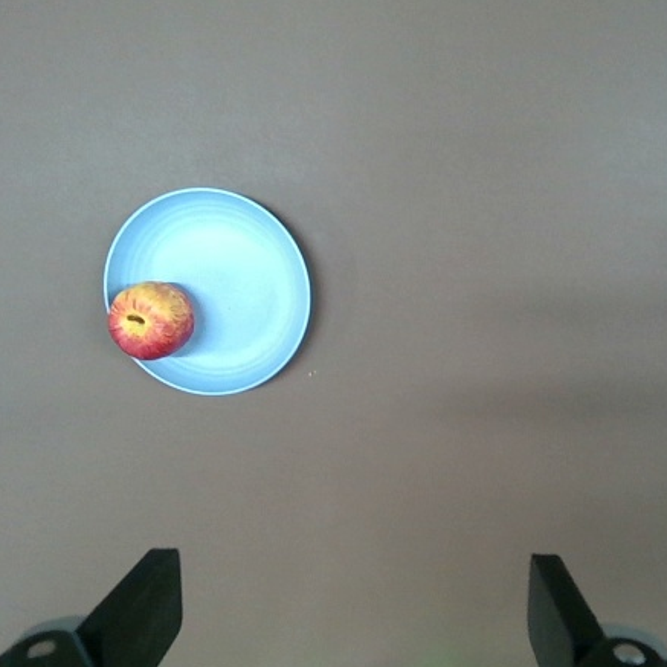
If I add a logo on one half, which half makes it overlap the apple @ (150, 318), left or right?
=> left
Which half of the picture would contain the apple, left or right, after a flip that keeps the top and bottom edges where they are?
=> right
